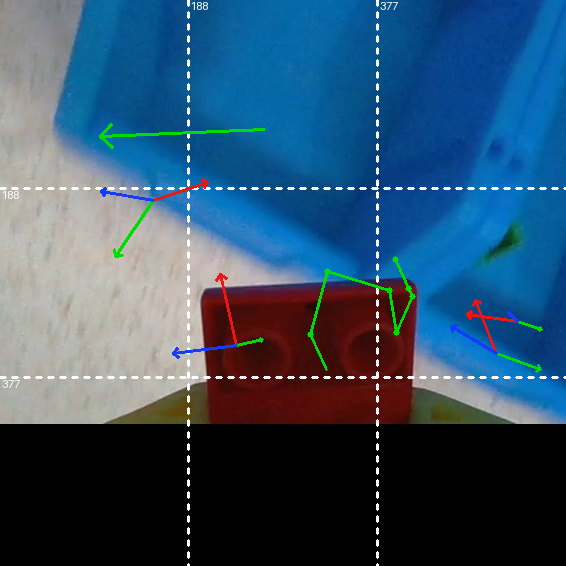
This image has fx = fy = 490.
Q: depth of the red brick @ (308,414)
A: The camera sees the red brick @ (308,414) at a depth of 7 centimetres.
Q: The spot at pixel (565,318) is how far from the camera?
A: Relative to the camera, the spot at pixel (565,318) sits at a depth of 29 centimetres.
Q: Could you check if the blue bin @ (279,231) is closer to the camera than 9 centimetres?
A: No
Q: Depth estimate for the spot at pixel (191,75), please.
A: The spot at pixel (191,75) appears at a camera distance of 27 centimetres.
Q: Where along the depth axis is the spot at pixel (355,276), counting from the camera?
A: The camera sees the spot at pixel (355,276) at a depth of 22 centimetres.
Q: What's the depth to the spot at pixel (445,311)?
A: From where the picture was taken, the spot at pixel (445,311) is about 29 centimetres away.
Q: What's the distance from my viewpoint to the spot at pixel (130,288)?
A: Looking through the camera, the spot at pixel (130,288) is about 24 centimetres away.
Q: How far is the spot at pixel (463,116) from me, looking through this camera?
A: The camera is separated from the spot at pixel (463,116) by 21 centimetres.
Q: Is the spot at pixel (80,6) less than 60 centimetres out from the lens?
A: Yes
